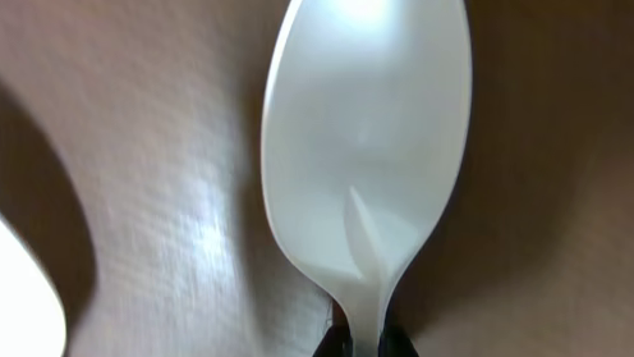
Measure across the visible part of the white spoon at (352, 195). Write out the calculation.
Real size ≈ 3.5 cm
Edge pixels: (263, 190), (444, 202)
Apparent size = √((444 - 263)² + (202 - 190)²) = 181 px
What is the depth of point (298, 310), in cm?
9.9
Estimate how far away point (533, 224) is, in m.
0.09
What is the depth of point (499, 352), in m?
0.10
